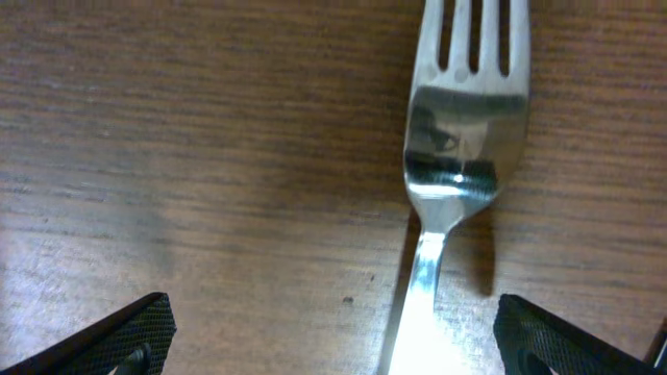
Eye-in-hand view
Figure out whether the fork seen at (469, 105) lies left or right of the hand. Right
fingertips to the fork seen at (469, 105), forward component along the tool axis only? 0.4 inches
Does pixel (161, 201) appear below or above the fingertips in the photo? Above
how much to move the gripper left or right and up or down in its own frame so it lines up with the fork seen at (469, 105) 1.3 inches to the right and 2.2 inches up
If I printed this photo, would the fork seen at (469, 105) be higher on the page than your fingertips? Yes
